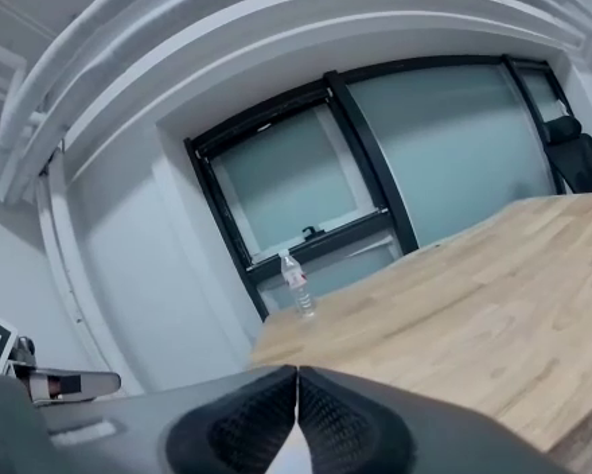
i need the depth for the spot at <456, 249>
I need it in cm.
Roughly 58.9 cm from the viewpoint.

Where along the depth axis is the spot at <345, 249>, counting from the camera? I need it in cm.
Maybe 115.2 cm.

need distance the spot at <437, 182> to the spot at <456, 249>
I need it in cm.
approx 72.3 cm

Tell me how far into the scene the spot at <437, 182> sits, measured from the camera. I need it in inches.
Looks like 43.7 in.

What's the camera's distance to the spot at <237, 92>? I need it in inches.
Close to 37.6 in.

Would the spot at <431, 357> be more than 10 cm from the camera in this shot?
Yep.

